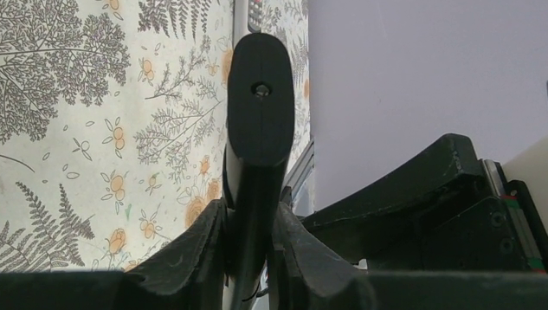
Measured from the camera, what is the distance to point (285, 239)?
98 mm

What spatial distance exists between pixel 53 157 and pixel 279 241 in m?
0.178

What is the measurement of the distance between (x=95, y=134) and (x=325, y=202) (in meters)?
0.742

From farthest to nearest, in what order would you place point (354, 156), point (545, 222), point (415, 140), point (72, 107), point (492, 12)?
point (354, 156)
point (415, 140)
point (492, 12)
point (72, 107)
point (545, 222)

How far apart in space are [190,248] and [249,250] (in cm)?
2.0

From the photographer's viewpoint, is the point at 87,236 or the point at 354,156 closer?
the point at 87,236

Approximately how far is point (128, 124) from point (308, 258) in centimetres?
22.9

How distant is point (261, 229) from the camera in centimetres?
9.6

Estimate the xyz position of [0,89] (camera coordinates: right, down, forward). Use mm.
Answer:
(-139, -33, 182)

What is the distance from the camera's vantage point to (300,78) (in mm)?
730

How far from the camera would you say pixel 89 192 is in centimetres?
24.4

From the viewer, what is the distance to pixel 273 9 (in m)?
0.549

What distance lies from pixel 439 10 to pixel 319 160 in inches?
15.40

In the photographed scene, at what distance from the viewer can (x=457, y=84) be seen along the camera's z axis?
73.2 cm

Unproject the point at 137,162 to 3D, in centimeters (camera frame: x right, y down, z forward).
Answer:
(-10.8, 0.6, 28.8)

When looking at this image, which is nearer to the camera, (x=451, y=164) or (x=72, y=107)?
(x=451, y=164)

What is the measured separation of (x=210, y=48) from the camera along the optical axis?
1.266ft

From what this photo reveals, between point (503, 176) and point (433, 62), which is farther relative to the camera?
point (433, 62)

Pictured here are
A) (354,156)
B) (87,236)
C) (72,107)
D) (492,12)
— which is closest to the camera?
(72,107)

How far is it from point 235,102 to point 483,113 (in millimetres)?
782

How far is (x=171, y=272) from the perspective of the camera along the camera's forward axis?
7.4cm

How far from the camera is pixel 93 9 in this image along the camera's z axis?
23.4 cm

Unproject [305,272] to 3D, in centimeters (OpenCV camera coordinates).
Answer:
(0.6, 2.4, 7.5)
